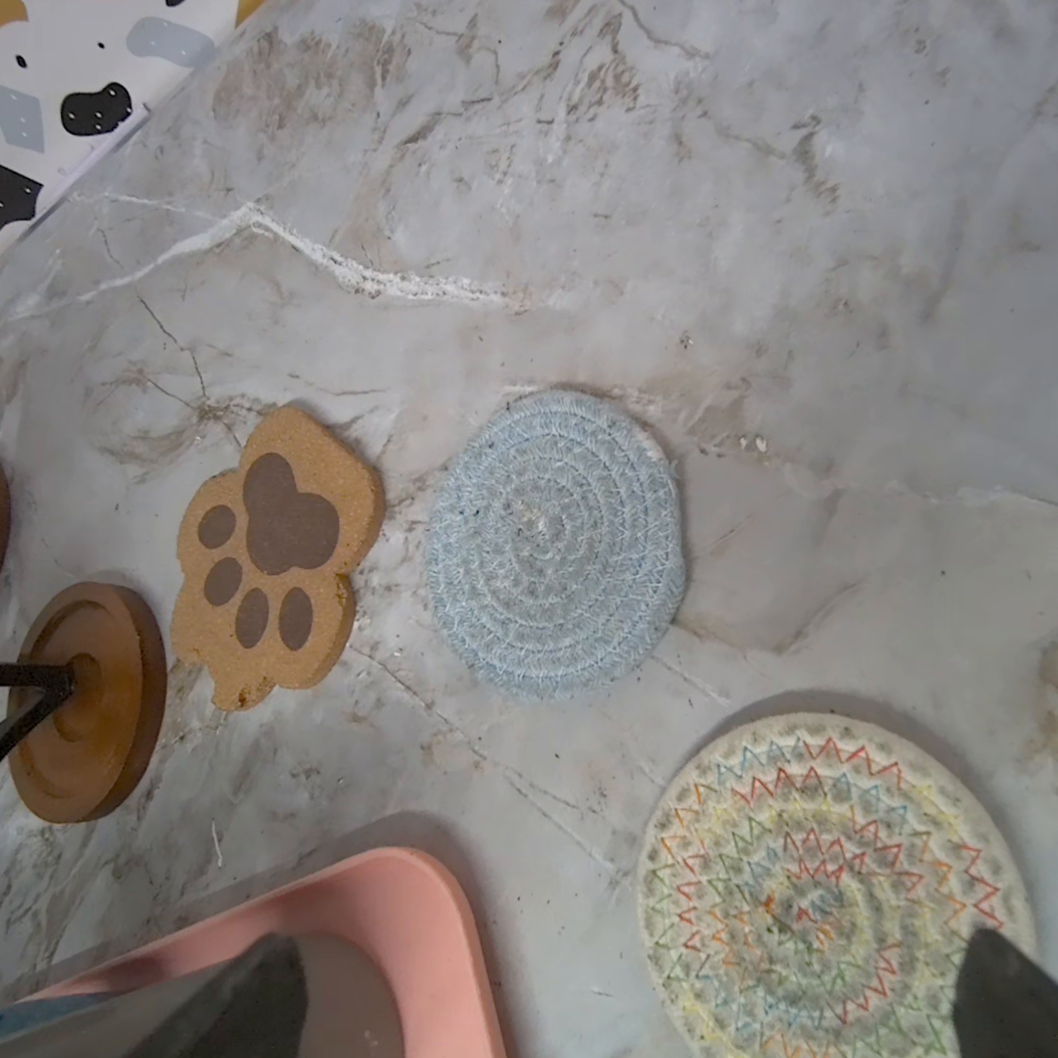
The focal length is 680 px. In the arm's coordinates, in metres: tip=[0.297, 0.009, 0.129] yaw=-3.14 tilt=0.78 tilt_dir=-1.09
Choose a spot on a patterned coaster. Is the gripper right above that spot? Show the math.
Patterned coaster: pixel (817, 916)
Spot straight below the gripper: (792, 851)
Gap right in the image ≈ 0.006 m
Gap up in the image ≈ -0.016 m
Image right, in the arm's axes = (cos(yaw), sin(yaw)) = (cos(-3.14), sin(-3.14)) = (-1.000, -0.002)
Image up, in the arm's axes = (-sin(yaw), cos(yaw)) = (0.002, -1.000)
Move = gap right · image right + gap up · image up = 0.006 · (-1.000, -0.002) + (-0.016) · (0.002, -1.000) = (-0.006, 0.016) m
New position = tip + move = (0.297, 0.009) + (-0.006, 0.016) = (0.291, 0.025) m
Length of the move = √((-0.006)² + 0.016²) = 0.017 m
Lined up (within 0.02 m)? 0.017 < 0.02, so yes
